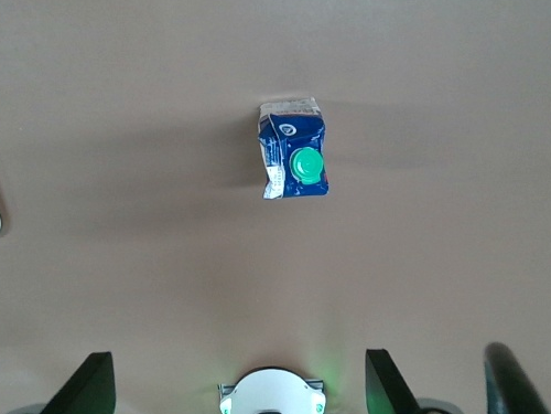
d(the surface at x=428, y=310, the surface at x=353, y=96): 37.5 cm
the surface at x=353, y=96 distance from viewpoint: 58.7 cm
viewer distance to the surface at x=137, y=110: 59.3 cm
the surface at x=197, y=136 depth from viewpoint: 60.6 cm
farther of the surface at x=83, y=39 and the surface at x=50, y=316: the surface at x=50, y=316
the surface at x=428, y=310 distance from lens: 70.9 cm
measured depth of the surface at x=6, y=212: 64.6 cm
